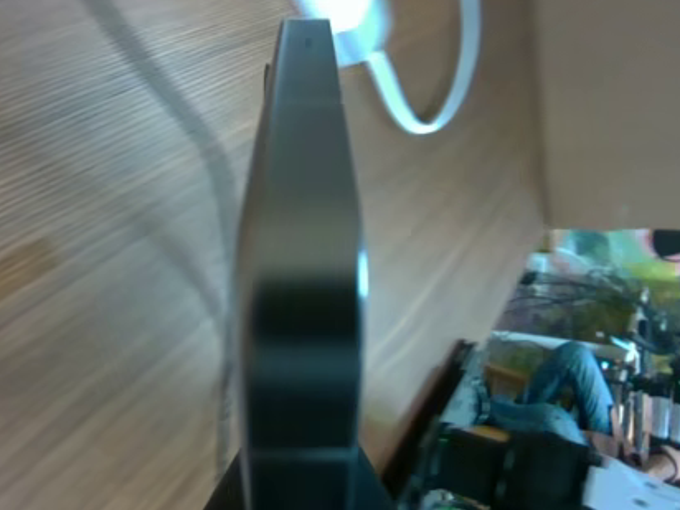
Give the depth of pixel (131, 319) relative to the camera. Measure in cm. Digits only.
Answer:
27
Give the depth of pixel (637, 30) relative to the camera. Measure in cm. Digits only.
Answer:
73
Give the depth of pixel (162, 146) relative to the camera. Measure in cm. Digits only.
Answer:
28
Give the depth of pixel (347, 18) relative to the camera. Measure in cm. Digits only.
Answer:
37
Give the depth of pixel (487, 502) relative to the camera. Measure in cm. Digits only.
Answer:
49
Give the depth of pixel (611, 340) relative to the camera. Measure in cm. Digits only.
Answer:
202
